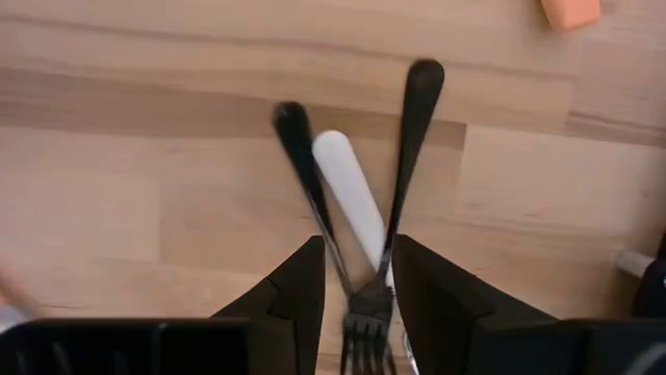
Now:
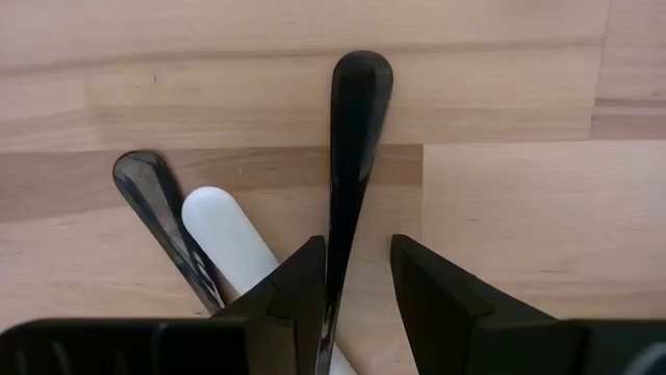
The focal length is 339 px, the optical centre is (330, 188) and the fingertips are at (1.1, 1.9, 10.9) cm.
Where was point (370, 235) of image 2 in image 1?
[425, 174]
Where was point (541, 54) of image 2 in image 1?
[540, 79]
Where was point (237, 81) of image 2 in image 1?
[357, 67]
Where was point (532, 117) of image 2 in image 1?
[531, 116]
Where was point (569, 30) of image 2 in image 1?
[558, 68]
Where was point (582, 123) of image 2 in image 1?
[560, 125]
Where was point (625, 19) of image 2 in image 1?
[589, 67]
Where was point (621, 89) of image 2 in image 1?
[584, 107]
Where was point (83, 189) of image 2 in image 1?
[247, 121]
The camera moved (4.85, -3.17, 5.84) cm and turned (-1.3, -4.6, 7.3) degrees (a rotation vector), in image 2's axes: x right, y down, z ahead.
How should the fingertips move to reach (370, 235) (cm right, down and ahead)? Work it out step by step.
Same point in image 1: (425, 174)
Lens distortion: small
With the camera's turn undone = (425, 174) rotated by (1.3, 4.6, -7.3) degrees = (452, 152)
Disparity in y = 152 - 235 = -83 px
Pixels from centre = 152 - 188 = -36 px
Depth = (focal length · move down - pixels from centre · move ahead) / disparity = (339 · (-3.17) - (-36) · 5.84) / (-83) = (-1074.63 - (-210.24)) / (-83) = -864.39 / (-83) = 10.4 cm
Right of the camera = (x - centre x) · depth / focal length = (370 - 330) · 10.4 / 339 = 1.2 cm
Down from the camera = (y - centre y) · depth / focal length = (235 - 188) · 10.4 / 339 = 1.4 cm
Offset = (right, down, depth) - fingertips = (1.2, 1.4, 10.4) - (1.1, 1.9, 10.9) = (0.1, -0.5, -0.5) cm
Between the fingers? yes
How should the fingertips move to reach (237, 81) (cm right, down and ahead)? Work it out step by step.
Same point in image 1: (357, 67)
Lens distortion: small
With the camera's turn undone = (357, 67) rotated by (1.3, 4.6, -7.3) degrees = (368, 53)
Disparity in x = 368 - 237 = 131 px
Pixels from centre = 368 - 330 = 38 px
Depth = (focal length · move right - pixels from centre · move ahead) / disparity = (339 · 4.85 - 38 · 5.84) / 131 = (1644.15 - 221.92) / 131 = 1422.23 / 131 = 10.9 cm
Right of the camera = (x - centre x) · depth / focal length = (237 - 330) · 10.9 / 339 = -3.0 cm
Down from the camera = (y - centre y) · depth / focal length = (81 - 188) · 10.9 / 339 = -3.4 cm
Offset = (right, down, depth) - fingertips = (-3.0, -3.4, 10.9) - (1.1, 1.9, 10.9) = (-4.1, -5.3, 0.0) cm
Between the fingers? no
